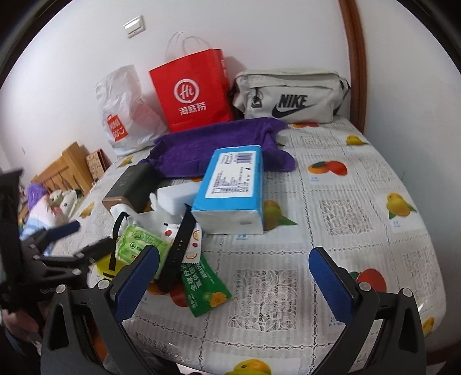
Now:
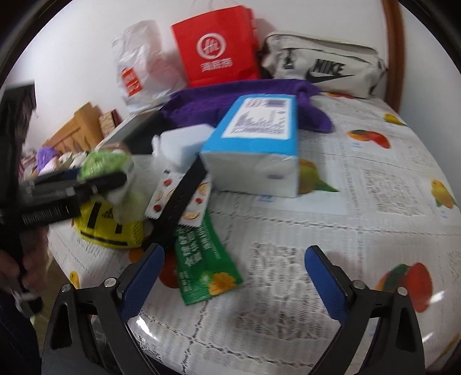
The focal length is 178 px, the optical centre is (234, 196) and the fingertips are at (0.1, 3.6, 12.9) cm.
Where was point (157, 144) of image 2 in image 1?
[154, 200]
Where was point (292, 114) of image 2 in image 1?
[257, 168]
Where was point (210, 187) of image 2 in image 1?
[201, 233]
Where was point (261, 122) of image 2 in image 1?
[233, 181]
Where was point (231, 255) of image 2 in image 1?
[222, 280]
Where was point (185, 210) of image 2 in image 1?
[186, 252]
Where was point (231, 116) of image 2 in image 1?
[210, 175]
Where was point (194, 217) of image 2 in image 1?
[194, 257]
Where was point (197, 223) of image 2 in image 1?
[196, 261]
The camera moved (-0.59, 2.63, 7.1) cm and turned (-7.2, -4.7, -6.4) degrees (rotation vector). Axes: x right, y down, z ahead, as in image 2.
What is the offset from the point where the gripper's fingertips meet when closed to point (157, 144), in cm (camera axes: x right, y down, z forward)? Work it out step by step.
Match in image 1: (154, 200)
Lens distortion: too large to triangulate
Depth ~ 21.5 cm
Right of the camera ~ -10.3 cm
Down from the camera ~ -6.9 cm
From the fingertips = (right, down, depth) - fingertips = (-10.3, -6.9, 21.5) - (0.1, 3.6, 12.9) = (-10.4, -10.5, 8.6) cm
Would the fingertips close on that exact spot? no
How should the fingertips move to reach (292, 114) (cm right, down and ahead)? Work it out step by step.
Match in image 1: (257, 168)
Lens distortion: too large to triangulate
Depth ~ 18.1 cm
Right of the camera ~ 6.7 cm
Down from the camera ~ -9.4 cm
From the fingertips = (right, down, depth) - fingertips = (6.7, -9.4, 18.1) - (0.1, 3.6, 12.9) = (6.6, -13.0, 5.2) cm
Would the fingertips close on that exact spot? no
